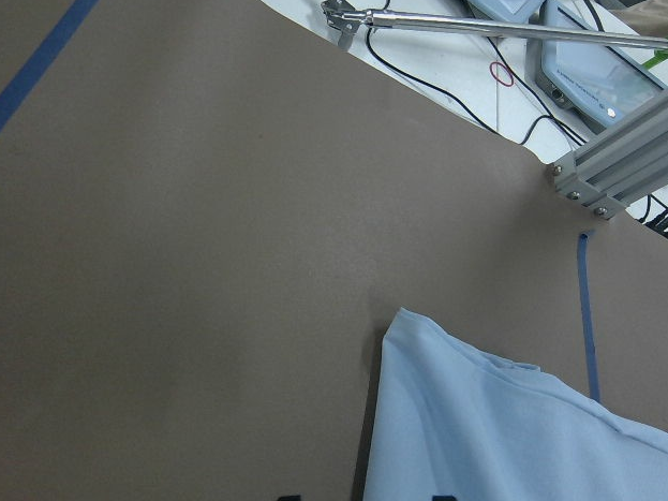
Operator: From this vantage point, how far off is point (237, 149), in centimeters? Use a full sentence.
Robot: The depth of point (237, 149) is 29.5 cm.
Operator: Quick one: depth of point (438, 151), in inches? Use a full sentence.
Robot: The distance between the lens and point (438, 151) is 15.0 in.
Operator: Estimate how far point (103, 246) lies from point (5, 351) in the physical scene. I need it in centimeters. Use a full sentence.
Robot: The real-world distance between point (5, 351) and point (103, 246) is approximately 6.0 cm.
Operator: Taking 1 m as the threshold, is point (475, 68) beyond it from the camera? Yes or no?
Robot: no
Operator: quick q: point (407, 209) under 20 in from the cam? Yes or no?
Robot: yes
